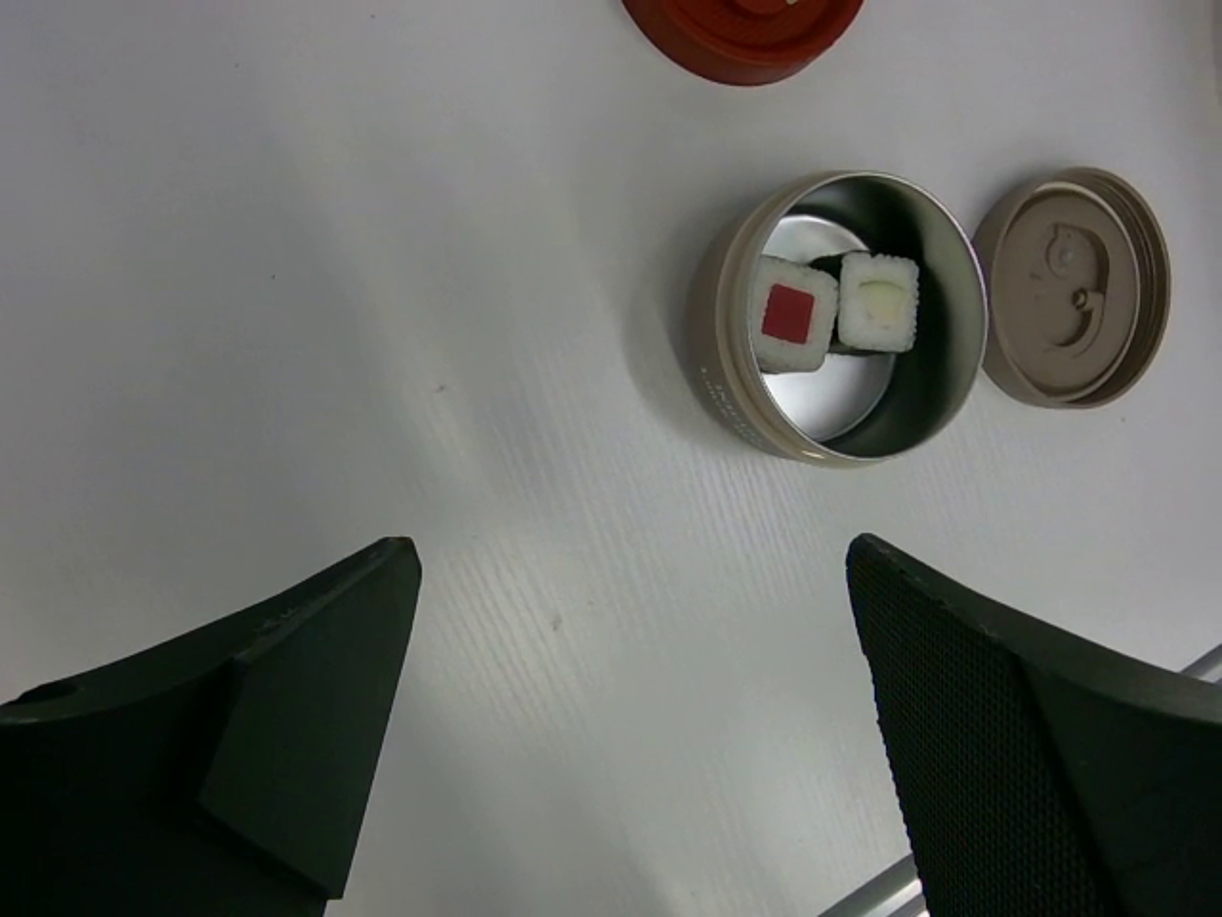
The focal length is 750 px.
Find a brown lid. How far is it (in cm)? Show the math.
Position in the image: (1072, 247)
Endpoints: (1066, 171), (1084, 405)
Size in pixels = √((1084 - 1066)² + (405 - 171)²) = 235 px
Actual size ≈ 11.6 cm
Distance from the camera = focal length × actual size / size in pixels = 750 × 11.6 / 235 = 37.0 cm
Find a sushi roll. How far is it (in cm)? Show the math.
Position in the image: (795, 297)
Endpoints: (794, 264), (794, 371)
Size in pixels = 371 - 264 = 107 px
Actual size ≈ 4.2 cm
Distance from the camera = focal length × actual size / size in pixels = 750 × 4.2 / 107 = 29.4 cm
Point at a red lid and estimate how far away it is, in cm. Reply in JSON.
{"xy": [739, 42], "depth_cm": 29.7}
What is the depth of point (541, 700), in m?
0.304
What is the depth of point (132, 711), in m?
0.067
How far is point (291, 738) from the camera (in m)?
0.096
